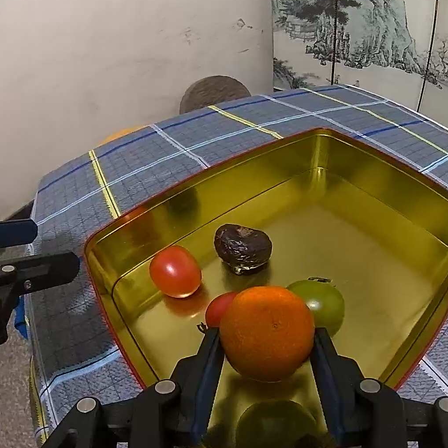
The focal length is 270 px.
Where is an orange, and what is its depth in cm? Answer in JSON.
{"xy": [266, 328], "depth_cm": 9.9}
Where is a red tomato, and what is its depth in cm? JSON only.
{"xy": [175, 273], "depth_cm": 15.7}
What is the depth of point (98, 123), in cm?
111.9
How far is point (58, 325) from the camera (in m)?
0.15
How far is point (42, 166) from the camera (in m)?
1.06
